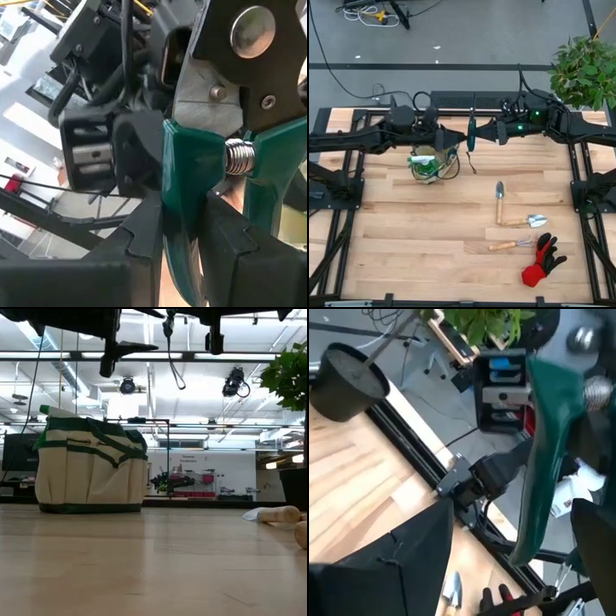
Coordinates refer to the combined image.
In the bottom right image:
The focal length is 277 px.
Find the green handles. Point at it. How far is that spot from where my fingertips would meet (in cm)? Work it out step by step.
Where the fingertips would meet: at (514, 513), depth: about 11.0 cm
Green handles: at (543, 479), depth: about 10.9 cm
Forward = object depth - fingertip depth = 10.9 - 11.0 = -0.1 cm
Right of the fingertips: about 1.1 cm
Down from the fingertips: about -1.3 cm
Distance = sqrt(forward^2 + right^2 + down^2) = sqrt((-0.1)^2 + 1.1^2 + (-1.3)^2) = 1.7 cm
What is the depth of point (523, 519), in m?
0.119
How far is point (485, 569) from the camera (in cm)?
61.4
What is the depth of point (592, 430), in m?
0.112
